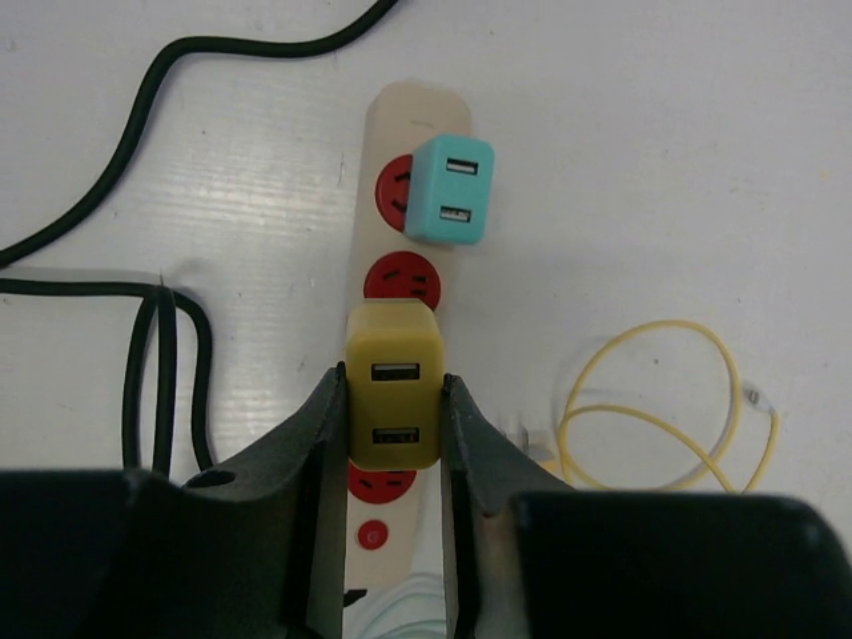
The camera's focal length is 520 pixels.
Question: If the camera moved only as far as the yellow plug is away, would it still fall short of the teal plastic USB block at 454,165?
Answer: yes

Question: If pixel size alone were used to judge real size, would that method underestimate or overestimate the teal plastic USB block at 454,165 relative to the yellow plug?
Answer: underestimate

